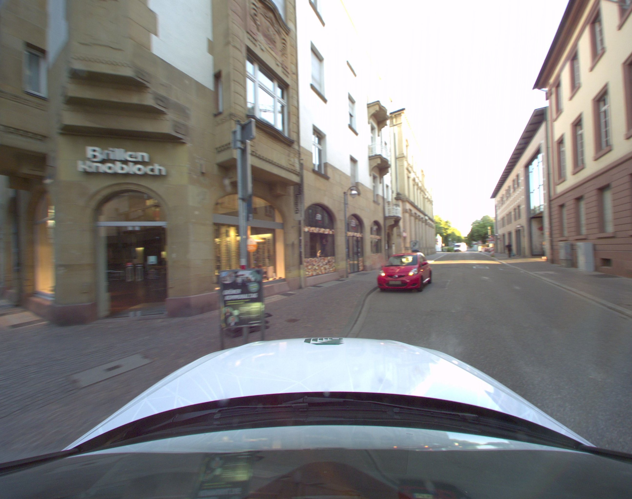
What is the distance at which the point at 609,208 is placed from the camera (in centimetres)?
1092

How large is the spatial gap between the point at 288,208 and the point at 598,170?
14.7m

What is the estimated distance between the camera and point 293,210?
30.6 ft

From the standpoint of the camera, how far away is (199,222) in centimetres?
600

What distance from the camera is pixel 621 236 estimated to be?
9.87 m

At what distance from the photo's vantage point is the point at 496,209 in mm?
49269

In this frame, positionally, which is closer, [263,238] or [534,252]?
[263,238]

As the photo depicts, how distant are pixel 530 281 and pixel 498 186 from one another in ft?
127

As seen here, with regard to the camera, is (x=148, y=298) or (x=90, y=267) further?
(x=148, y=298)

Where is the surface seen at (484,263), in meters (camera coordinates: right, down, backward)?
(14.95, 1.36, -21.60)

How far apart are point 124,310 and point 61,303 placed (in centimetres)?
132

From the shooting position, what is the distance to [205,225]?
6157 millimetres

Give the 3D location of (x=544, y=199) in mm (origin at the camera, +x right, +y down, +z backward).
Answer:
(18129, -3874, -19131)

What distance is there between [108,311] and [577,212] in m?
22.1

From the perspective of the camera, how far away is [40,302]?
653 cm

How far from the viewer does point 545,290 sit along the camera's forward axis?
322 inches

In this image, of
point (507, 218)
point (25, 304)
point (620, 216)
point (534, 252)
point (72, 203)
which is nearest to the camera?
point (72, 203)

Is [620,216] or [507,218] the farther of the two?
[507,218]

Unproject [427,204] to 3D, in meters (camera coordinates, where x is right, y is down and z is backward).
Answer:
(19.78, -8.05, -43.81)

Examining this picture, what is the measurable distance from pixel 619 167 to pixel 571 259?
6.67 m

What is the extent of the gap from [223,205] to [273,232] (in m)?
2.22

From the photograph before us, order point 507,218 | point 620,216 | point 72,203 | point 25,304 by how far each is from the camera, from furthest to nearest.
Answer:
1. point 507,218
2. point 620,216
3. point 25,304
4. point 72,203

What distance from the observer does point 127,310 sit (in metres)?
6.48
